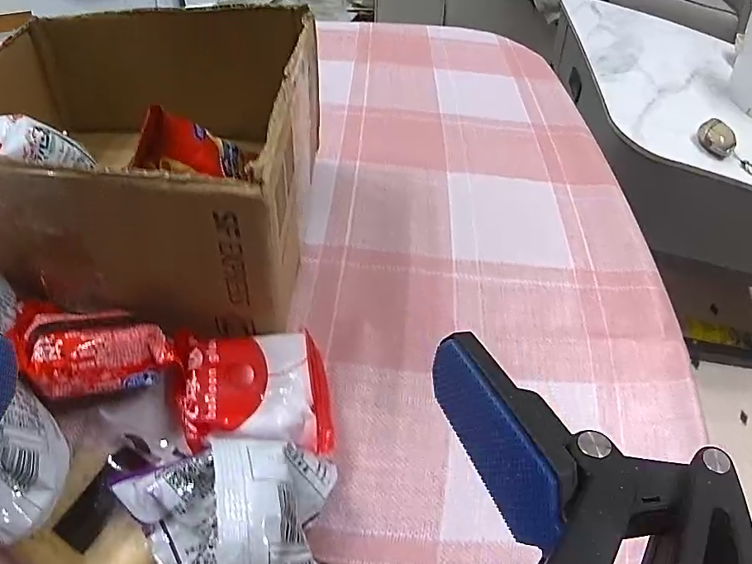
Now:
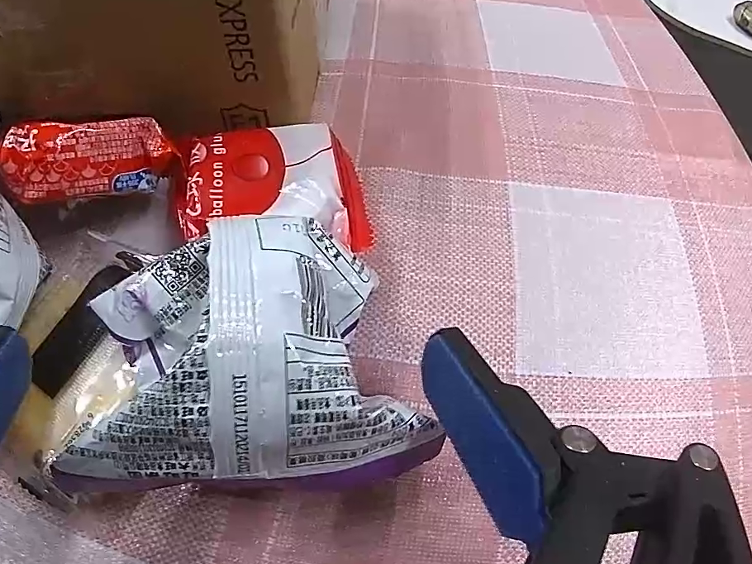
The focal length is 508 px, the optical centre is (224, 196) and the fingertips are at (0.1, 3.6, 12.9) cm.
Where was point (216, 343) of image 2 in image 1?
[221, 548]
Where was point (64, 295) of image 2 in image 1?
[82, 469]
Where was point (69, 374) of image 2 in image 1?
[93, 537]
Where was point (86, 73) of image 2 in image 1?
[95, 273]
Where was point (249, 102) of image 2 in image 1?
[239, 313]
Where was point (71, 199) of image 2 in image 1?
[90, 395]
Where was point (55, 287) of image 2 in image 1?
[76, 462]
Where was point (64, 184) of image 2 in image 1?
[85, 385]
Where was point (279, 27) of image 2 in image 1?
[271, 269]
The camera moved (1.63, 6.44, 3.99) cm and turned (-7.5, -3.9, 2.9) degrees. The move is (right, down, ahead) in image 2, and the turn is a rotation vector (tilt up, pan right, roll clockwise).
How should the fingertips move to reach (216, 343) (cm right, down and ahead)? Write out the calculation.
Same point in image 1: (221, 548)
Lens distortion: too large to triangulate
Depth: about 11.1 cm
Right of the camera = (x - centre x) * depth / focal length = (216 - 224) * 11.1 / 508 = -0.2 cm
Down from the camera = (y - centre y) * depth / focal length = (343 - 196) * 11.1 / 508 = 3.2 cm
Offset = (right, down, depth) - fingertips = (-0.2, 3.2, 11.1) - (0.1, 3.6, 12.9) = (-0.3, -0.4, -1.8) cm
Between the fingers? yes
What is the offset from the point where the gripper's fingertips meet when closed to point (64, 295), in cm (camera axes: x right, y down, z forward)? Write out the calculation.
Same point in image 1: (82, 469)
Lens distortion: too large to triangulate
Depth: about 18.7 cm
Right of the camera: about -6.2 cm
Down from the camera: about 3.8 cm
Offset = (right, down, depth) - fingertips = (-6.2, 3.8, 18.7) - (0.1, 3.6, 12.9) = (-6.3, 0.2, 5.8) cm
Between the fingers? no
